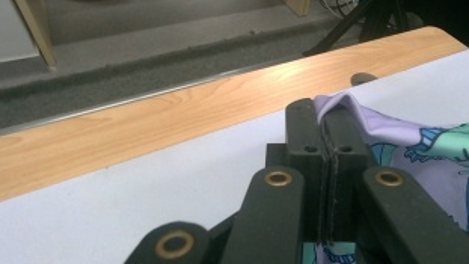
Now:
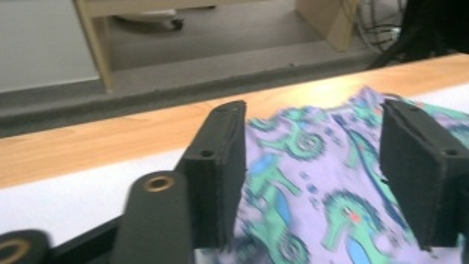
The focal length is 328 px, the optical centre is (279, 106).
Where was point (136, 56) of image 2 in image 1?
[80, 27]
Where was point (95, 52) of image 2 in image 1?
[31, 25]
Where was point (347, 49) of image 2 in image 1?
[307, 13]
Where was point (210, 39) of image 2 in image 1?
[162, 6]
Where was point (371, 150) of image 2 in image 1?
hidden
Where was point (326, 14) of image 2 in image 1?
out of view
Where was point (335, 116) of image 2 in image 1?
hidden
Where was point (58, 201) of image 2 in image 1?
[13, 230]
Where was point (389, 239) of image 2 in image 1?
hidden
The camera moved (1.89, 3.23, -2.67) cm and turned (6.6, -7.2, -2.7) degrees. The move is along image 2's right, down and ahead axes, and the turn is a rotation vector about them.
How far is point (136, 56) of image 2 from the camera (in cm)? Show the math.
In image 1: (80, 27)
Lens distortion: small
Without the rotation = (80, 27) rotated by (-6.6, 7.2, 2.7) degrees = (139, 62)
Disparity in y = 62 - 56 = 6 px, too small to triangulate
Estimated depth ≈ 152.6 cm
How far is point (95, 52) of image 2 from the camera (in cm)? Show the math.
In image 1: (31, 25)
Lens distortion: small
Without the rotation = (31, 25) rotated by (-6.6, 7.2, 2.7) degrees = (98, 59)
Disparity in y = 59 - 52 = 7 px, too small to triangulate
Estimated depth ≈ 121.9 cm
